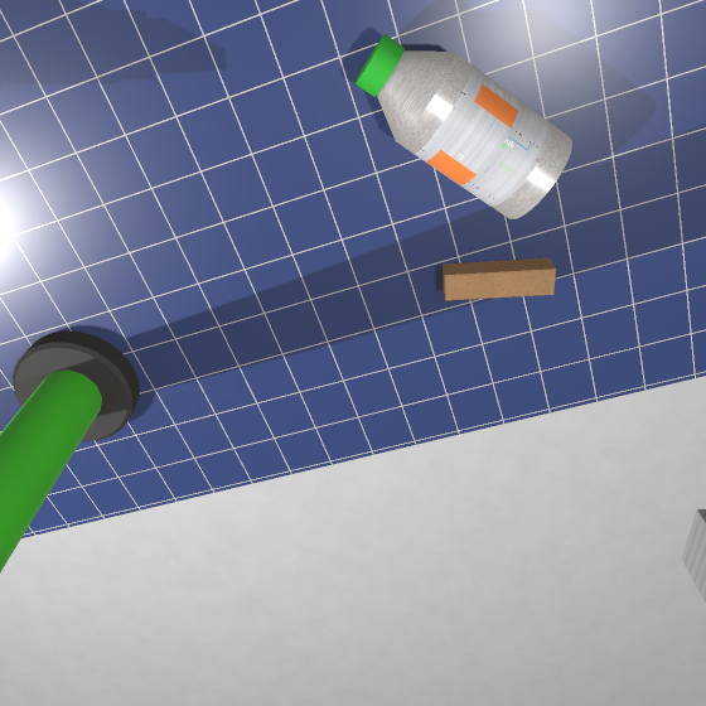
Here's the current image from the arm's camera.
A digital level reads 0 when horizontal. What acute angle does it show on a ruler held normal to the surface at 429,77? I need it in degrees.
47
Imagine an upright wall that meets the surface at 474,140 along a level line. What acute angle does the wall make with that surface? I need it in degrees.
90
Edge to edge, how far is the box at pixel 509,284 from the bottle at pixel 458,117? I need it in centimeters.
4.1
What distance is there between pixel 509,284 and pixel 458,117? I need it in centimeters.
12.7
